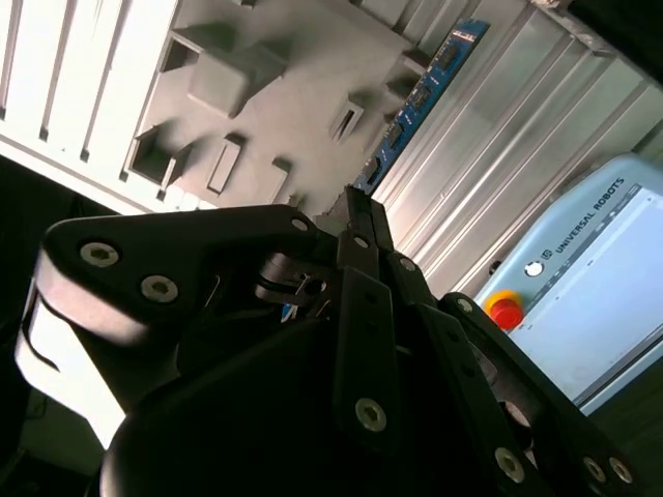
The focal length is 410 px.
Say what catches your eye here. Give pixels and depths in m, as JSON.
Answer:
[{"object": "tray", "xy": [281, 115], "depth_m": 0.356}]

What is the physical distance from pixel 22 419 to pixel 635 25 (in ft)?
7.231

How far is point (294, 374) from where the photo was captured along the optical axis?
0.246 ft

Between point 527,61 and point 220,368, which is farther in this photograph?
point 527,61

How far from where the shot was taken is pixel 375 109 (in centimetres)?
35.1

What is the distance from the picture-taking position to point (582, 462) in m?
0.083

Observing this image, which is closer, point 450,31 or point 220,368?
point 220,368

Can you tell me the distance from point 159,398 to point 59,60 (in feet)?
1.316

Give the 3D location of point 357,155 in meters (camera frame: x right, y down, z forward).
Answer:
(0.025, -0.081, 0.372)

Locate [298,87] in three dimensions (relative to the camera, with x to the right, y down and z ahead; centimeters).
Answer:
(-2.6, -13.3, 34.5)

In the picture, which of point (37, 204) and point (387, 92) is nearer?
point (387, 92)

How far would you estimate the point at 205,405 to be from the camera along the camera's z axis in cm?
6.2

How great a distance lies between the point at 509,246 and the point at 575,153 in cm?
10.6

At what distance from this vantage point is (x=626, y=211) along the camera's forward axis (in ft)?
1.155

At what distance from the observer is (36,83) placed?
36.2 centimetres

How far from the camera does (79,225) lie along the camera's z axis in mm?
78

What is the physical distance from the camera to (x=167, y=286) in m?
0.076

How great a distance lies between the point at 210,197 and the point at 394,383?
0.356 meters
